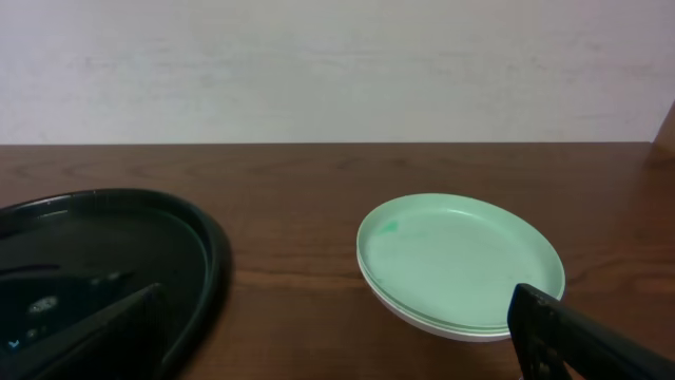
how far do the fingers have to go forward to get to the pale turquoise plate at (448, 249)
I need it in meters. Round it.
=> About 0.22 m.
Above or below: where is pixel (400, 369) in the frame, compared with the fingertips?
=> Below.
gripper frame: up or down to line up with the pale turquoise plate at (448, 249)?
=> Down.
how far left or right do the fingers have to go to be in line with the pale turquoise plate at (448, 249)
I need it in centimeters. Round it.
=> Right 12 cm.
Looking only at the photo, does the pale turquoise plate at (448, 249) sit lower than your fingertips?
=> No.
